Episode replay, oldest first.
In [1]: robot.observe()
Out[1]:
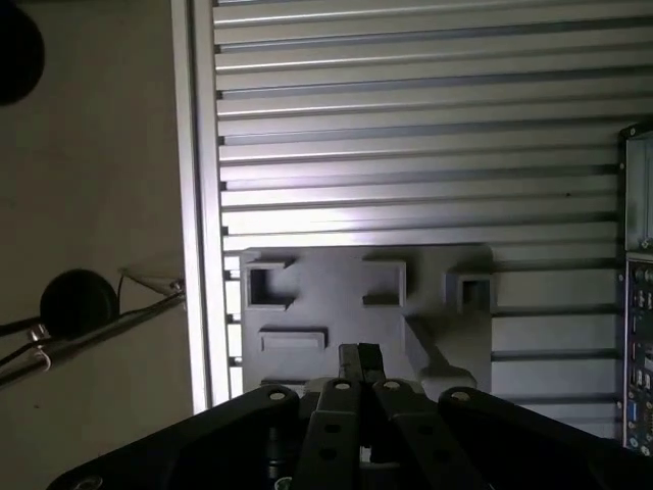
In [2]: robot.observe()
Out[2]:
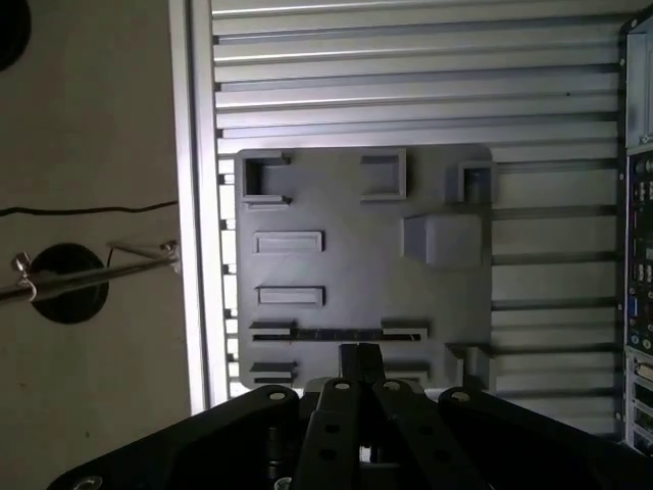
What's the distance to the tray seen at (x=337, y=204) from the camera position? 34.1 cm
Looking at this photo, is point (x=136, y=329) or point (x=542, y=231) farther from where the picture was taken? point (x=136, y=329)
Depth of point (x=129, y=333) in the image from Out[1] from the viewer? 117.8 cm
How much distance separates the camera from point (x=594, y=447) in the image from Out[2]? 8.3 cm
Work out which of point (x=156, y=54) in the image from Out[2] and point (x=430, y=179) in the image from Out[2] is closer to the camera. point (x=430, y=179) in the image from Out[2]
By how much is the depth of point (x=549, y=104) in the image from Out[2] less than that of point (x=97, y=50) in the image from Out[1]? 80.2 cm
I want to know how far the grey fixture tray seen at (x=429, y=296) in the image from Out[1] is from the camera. 34.5 cm
